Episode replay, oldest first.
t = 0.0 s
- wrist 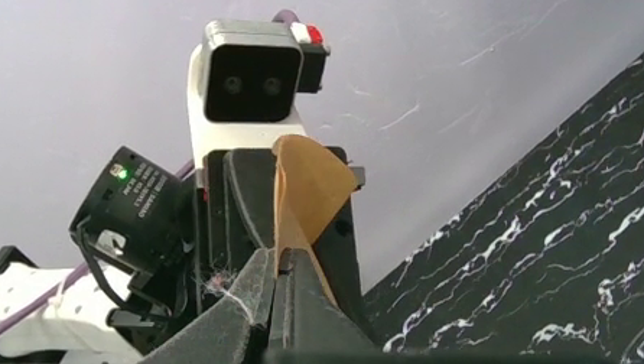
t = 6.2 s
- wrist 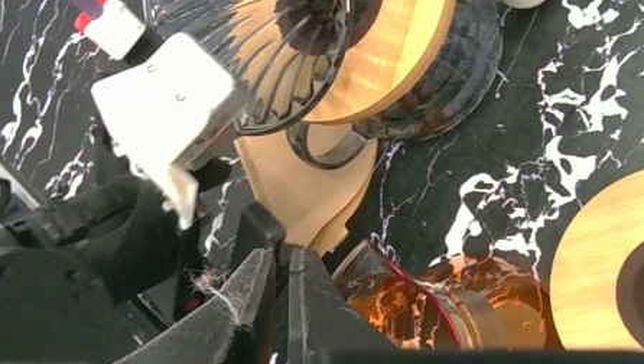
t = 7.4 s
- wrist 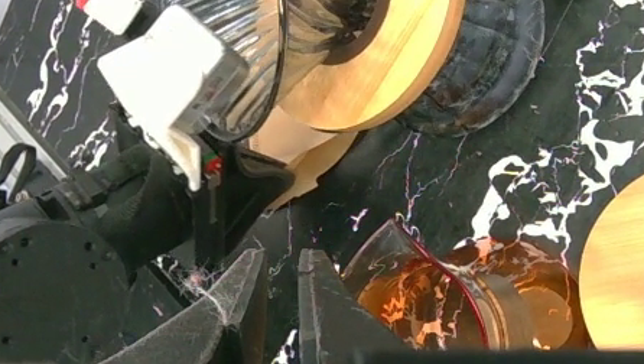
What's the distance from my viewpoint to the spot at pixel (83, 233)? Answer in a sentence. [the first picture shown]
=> Relative to the camera, the spot at pixel (83, 233) sits at a depth of 33.2 centimeters.
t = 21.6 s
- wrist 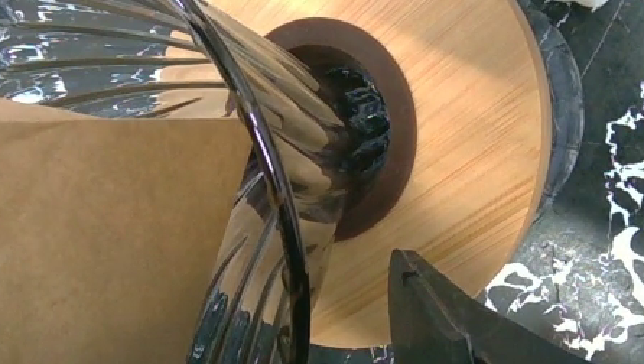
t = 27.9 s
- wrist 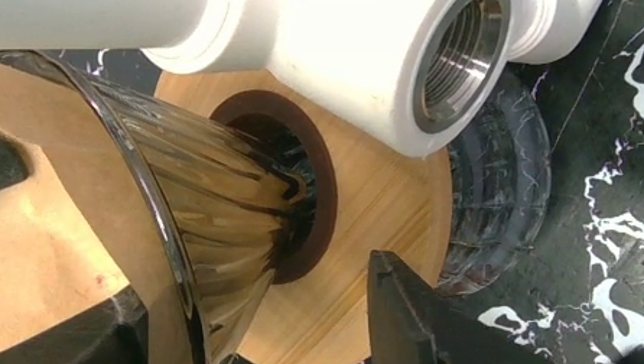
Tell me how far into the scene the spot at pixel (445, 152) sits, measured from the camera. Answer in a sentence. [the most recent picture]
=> The distance between the lens and the spot at pixel (445, 152) is 16.1 centimeters.
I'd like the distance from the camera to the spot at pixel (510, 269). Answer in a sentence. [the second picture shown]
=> The spot at pixel (510, 269) sits 33.8 centimeters from the camera.
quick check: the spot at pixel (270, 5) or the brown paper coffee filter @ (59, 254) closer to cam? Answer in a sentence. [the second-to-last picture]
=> The spot at pixel (270, 5) and the brown paper coffee filter @ (59, 254) differ in depth, and the closer of them is the brown paper coffee filter @ (59, 254).
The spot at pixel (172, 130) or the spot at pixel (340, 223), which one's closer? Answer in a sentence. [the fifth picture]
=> Of the spot at pixel (340, 223) and the spot at pixel (172, 130), the shallower in depth is the spot at pixel (172, 130).
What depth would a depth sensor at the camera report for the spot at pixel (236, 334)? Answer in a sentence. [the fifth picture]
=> As far as I can tell, the spot at pixel (236, 334) is 15.5 centimeters from the camera.
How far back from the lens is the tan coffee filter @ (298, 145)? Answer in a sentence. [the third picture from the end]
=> The tan coffee filter @ (298, 145) sits 39.6 centimeters from the camera.
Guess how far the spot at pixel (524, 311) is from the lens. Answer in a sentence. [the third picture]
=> In camera coordinates, the spot at pixel (524, 311) has a depth of 26.0 centimeters.
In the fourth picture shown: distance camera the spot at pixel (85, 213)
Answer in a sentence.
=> The camera's distance to the spot at pixel (85, 213) comes out to 7.1 centimeters.
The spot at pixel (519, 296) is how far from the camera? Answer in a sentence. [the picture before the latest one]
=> From the lens, the spot at pixel (519, 296) is about 25.4 centimeters away.
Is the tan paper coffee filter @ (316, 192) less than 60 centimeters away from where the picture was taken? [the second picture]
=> Yes
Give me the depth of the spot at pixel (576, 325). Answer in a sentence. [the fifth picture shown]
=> In camera coordinates, the spot at pixel (576, 325) has a depth of 24.5 centimeters.
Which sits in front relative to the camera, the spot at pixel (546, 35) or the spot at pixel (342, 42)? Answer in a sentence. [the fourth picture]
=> In the comparison between the spot at pixel (546, 35) and the spot at pixel (342, 42), the closer to the camera is the spot at pixel (342, 42).
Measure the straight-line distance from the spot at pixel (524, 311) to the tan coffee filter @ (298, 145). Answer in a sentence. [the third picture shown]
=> Going straight from the spot at pixel (524, 311) to the tan coffee filter @ (298, 145) covers 18.5 centimeters.
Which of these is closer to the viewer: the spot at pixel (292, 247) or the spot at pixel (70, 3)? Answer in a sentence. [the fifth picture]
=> Between the spot at pixel (70, 3) and the spot at pixel (292, 247), the nearer to the camera turns out to be the spot at pixel (70, 3).
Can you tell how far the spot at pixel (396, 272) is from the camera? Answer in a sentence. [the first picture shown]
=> Seen from the camera, the spot at pixel (396, 272) lies at a depth of 84.7 centimeters.
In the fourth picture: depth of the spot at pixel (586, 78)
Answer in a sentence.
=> The range from the camera to the spot at pixel (586, 78) is 23.2 centimeters.
